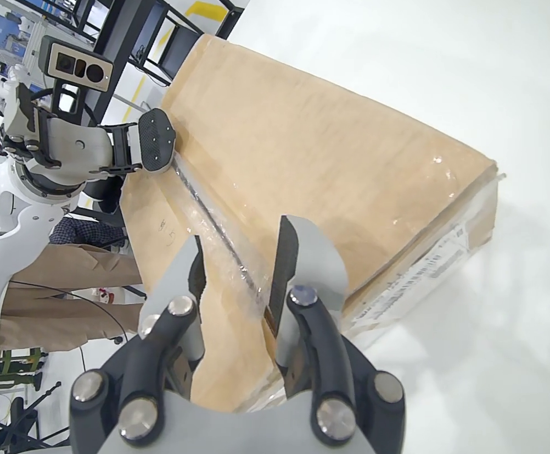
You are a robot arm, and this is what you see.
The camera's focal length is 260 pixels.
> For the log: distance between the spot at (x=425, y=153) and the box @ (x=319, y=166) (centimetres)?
5.7 centimetres
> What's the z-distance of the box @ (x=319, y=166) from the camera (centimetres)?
16.3 centimetres
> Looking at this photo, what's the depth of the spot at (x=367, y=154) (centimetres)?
14.5 centimetres
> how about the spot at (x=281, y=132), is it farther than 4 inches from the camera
yes
